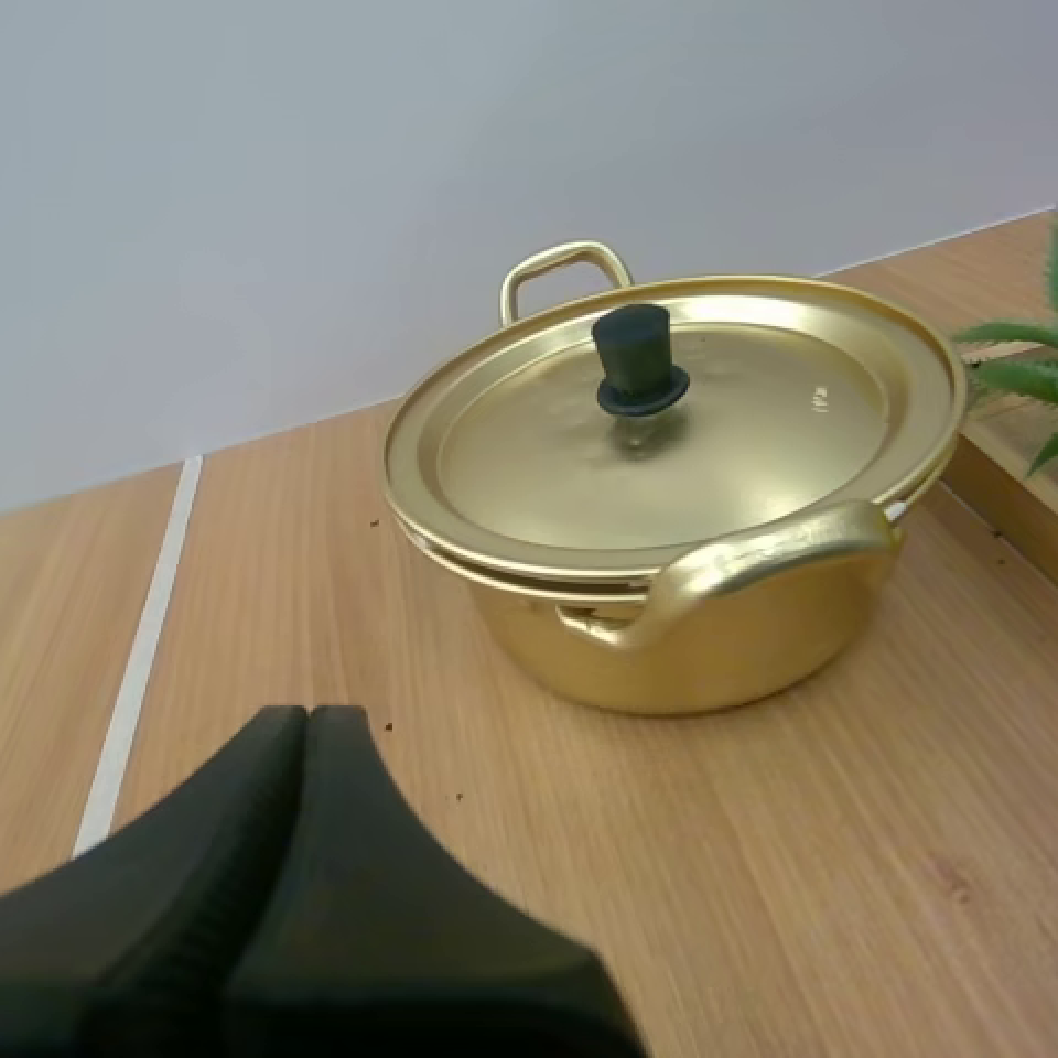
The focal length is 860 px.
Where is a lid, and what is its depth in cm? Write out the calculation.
Location: (596, 441)
Endpoints: (396, 506), (939, 338)
Span in pixels = sqrt((939 - 396)^2 + (506 - 338)^2) = 568 px
Real span: about 16.4 cm
Distance = focal length * real span / span in pixels = 860 * 16.4 / 568 = 24.8 cm
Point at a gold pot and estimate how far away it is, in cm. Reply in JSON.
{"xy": [668, 516], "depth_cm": 22.0}
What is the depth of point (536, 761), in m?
0.258
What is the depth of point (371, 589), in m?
0.348
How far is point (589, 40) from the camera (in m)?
0.379
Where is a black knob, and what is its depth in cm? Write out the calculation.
Location: (644, 384)
Endpoints: (637, 304), (645, 414)
Span in pixels = sqrt((645 - 637)^2 + (414 - 304)^2) = 110 px
Real span: about 3.2 cm
Distance = focal length * real span / span in pixels = 860 * 3.2 / 110 = 25.0 cm
